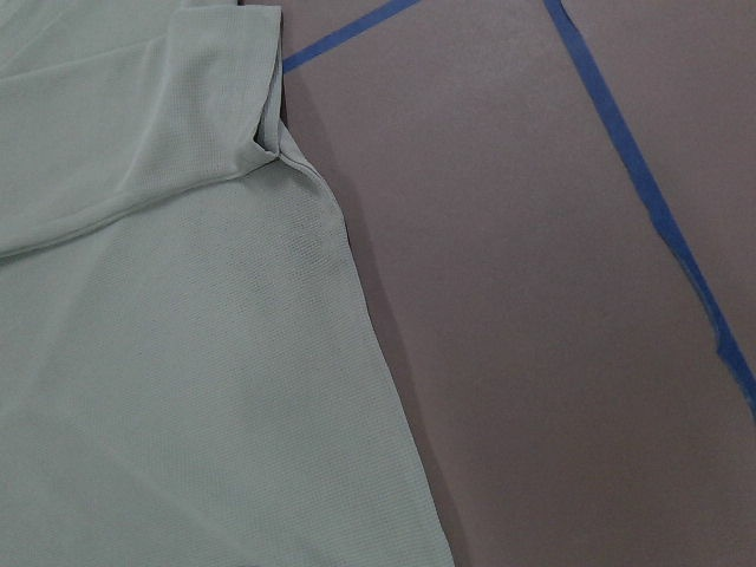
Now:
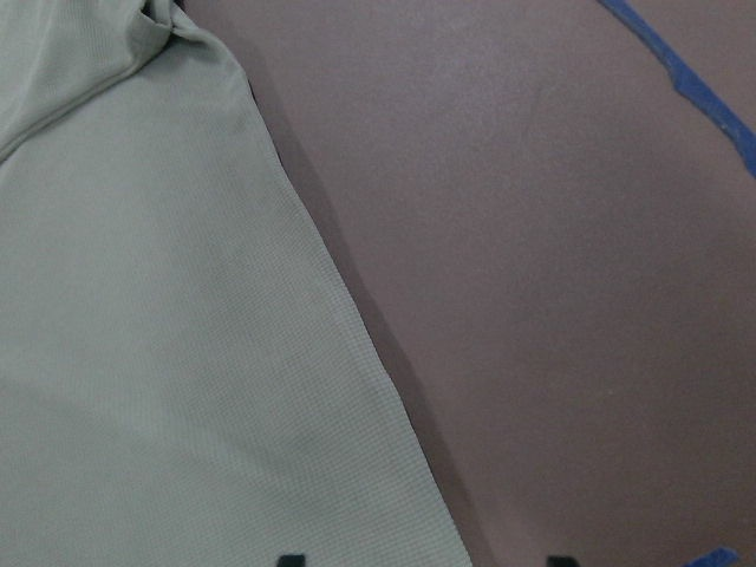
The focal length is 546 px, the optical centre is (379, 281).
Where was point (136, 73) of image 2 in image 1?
[237, 179]
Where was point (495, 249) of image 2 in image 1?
[546, 452]
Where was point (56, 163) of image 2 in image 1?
[156, 252]
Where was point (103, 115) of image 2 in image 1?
[204, 215]
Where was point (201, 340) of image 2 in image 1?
[285, 460]
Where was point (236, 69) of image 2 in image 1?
[337, 213]
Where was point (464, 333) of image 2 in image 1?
[511, 516]
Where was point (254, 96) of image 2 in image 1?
[350, 244]
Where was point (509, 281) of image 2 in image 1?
[554, 483]
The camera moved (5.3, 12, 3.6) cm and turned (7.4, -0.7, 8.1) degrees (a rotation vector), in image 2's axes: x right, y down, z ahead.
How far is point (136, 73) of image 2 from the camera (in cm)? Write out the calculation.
Match in image 1: (237, 179)
Lens distortion: small
With the camera's turn undone = (237, 179) rotated by (-7.4, 0.7, -8.1) degrees = (238, 271)
Disparity in y = 271 - 73 = 198 px
Pixels from centre = 271 - 281 = -10 px
Depth = (focal length · move down - pixels from centre · move ahead) / disparity = (546 · 12 - (-10) · 3.6) / 198 = (6552 - (-36)) / 198 = 6588 / 198 = 33.3 cm
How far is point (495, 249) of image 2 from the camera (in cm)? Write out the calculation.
Match in image 1: (546, 452)
Lens distortion: small
With the camera's turn undone = (546, 452) rotated by (-7.4, 0.7, -8.1) degrees = (590, 506)
Disparity in y = 506 - 249 = 257 px
Pixels from centre = 506 - 281 = 225 px
Depth = (focal length · move down - pixels from centre · move ahead) / disparity = (546 · 12 - 225 · 3.6) / 257 = (6552 - 810) / 257 = 5742 / 257 = 22.3 cm
